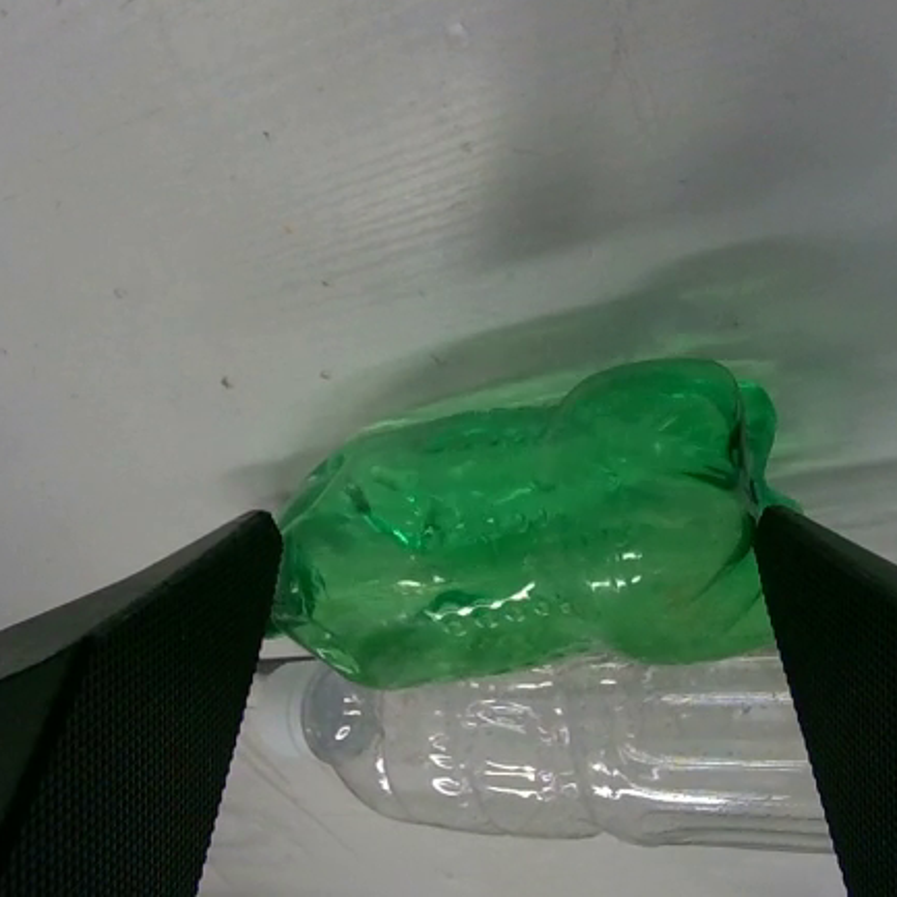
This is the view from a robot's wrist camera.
Measured from the fingertips, the green bottle is 13 mm away.
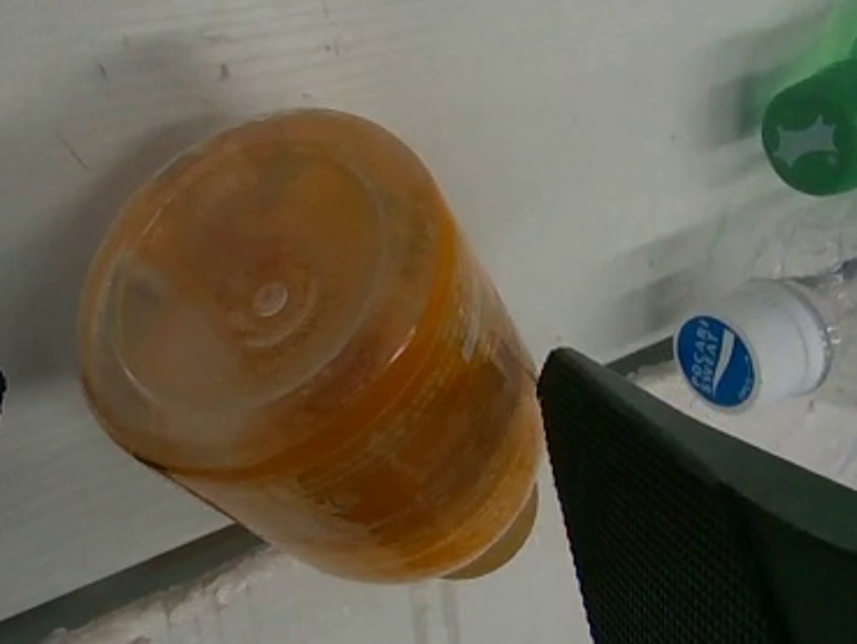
Measured from the fingertips, the bottle at [300, 345] is 24 mm away.
